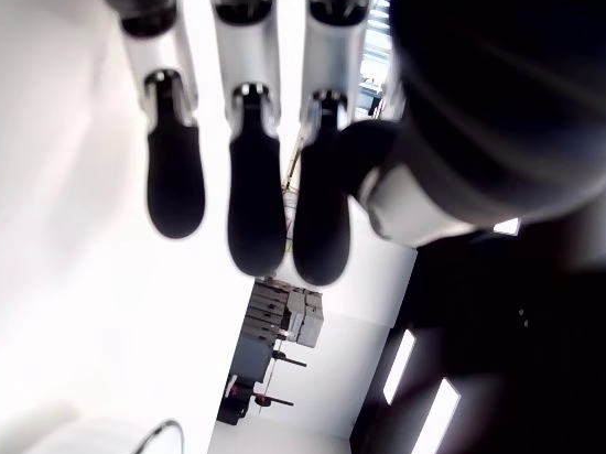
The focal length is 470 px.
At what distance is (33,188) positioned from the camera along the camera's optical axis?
9.9 cm

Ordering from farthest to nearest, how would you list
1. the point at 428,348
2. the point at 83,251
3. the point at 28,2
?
the point at 428,348 > the point at 83,251 > the point at 28,2

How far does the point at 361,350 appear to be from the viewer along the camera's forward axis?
13.137 feet

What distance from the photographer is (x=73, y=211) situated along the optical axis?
0.123m

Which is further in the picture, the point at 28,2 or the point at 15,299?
the point at 15,299

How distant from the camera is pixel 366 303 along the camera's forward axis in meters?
4.037

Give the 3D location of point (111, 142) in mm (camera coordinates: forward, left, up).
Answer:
(135, 61, 27)

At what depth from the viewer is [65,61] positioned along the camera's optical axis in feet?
0.312

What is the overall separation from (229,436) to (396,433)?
138.8cm

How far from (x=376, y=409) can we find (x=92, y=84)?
4.276 meters

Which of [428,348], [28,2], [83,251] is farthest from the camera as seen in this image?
[428,348]

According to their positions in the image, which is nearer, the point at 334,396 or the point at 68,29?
the point at 68,29

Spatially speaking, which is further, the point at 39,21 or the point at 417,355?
the point at 417,355

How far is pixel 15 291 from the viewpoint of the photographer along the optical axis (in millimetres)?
101

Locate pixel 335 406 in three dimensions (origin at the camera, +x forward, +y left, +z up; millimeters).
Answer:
(4070, -304, -1667)

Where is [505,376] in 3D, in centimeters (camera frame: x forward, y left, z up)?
(245.9, -122.1, -89.1)

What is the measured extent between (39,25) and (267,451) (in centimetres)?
395.5

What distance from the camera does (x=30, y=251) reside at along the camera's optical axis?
10.5cm

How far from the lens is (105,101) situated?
0.400 feet

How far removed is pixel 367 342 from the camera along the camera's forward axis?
399.4 centimetres

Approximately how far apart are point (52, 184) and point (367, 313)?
406.8 centimetres

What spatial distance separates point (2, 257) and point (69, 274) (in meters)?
0.040

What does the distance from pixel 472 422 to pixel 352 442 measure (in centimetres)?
171.2
